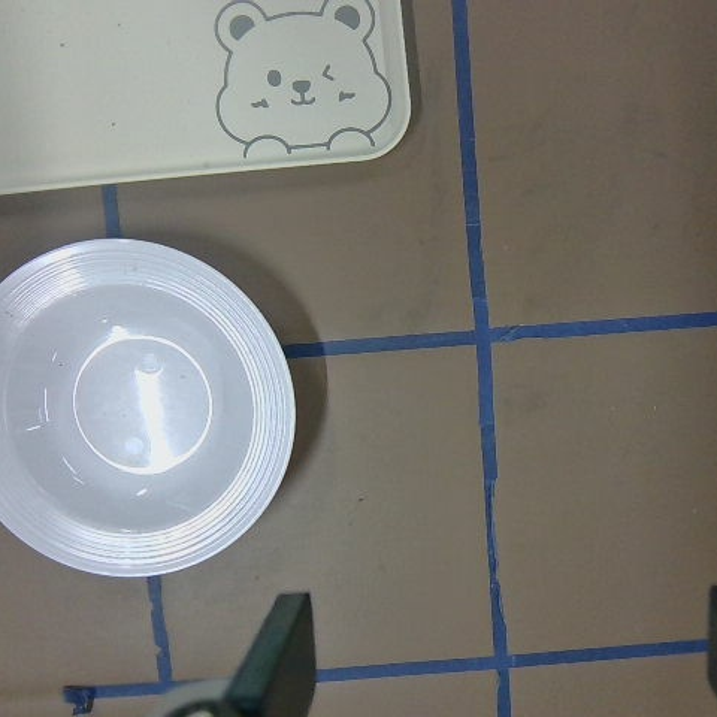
1. How far are the tips of the gripper jaws from the plate at pixel (135, 421)?
39.6 cm.
